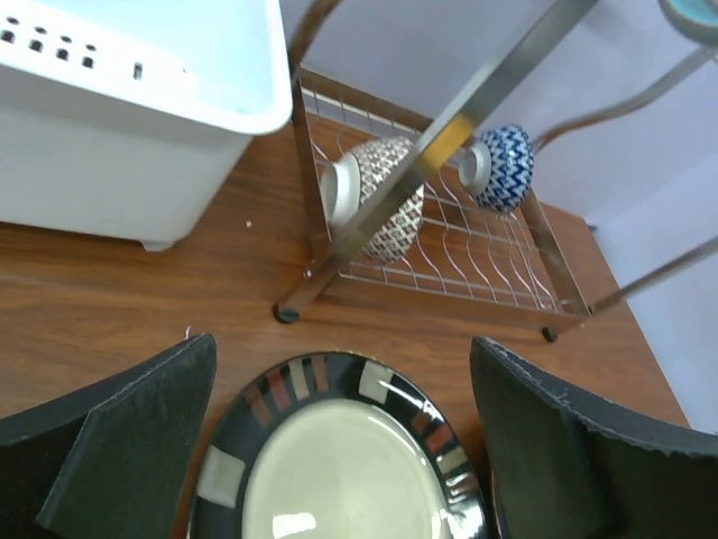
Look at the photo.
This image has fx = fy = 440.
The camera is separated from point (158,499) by 11 centimetres.
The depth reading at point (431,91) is 58 centimetres.
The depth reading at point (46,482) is 7 centimetres.
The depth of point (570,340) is 62 centimetres.
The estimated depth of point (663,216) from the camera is 83 centimetres.
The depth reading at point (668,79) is 55 centimetres.
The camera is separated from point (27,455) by 6 centimetres.
